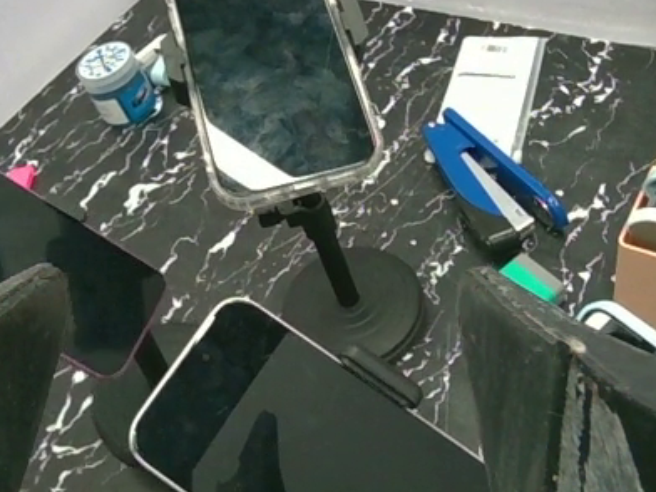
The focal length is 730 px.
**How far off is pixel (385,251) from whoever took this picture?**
It's 58.5 centimeters away.

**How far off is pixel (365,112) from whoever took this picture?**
It's 31.1 centimeters away.

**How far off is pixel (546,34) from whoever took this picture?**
It's 72.2 centimeters away.

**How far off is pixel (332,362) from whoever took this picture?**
It's 28.3 centimeters away.

